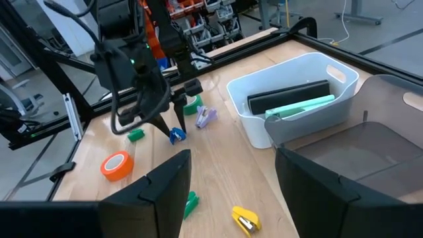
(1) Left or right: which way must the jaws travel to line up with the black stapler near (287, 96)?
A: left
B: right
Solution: B: right
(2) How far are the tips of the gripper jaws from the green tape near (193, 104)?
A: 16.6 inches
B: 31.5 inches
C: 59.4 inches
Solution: A: 16.6 inches
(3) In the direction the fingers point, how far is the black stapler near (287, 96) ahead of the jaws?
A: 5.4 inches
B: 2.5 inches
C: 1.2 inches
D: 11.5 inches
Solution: D: 11.5 inches
